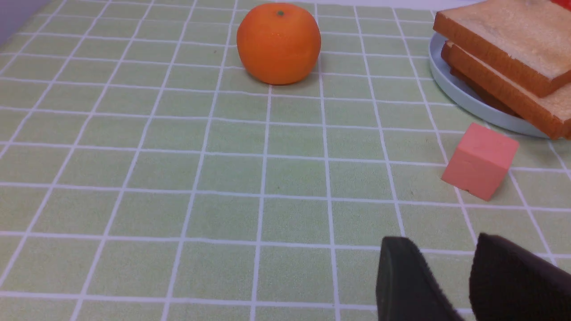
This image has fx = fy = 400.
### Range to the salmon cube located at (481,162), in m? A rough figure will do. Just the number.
0.27

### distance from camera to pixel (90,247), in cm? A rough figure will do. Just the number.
24

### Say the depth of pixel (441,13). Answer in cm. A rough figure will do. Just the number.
35

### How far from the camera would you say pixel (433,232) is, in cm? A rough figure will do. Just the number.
27

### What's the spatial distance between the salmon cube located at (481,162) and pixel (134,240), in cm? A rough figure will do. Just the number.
23

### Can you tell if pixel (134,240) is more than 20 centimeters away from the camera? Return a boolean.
true

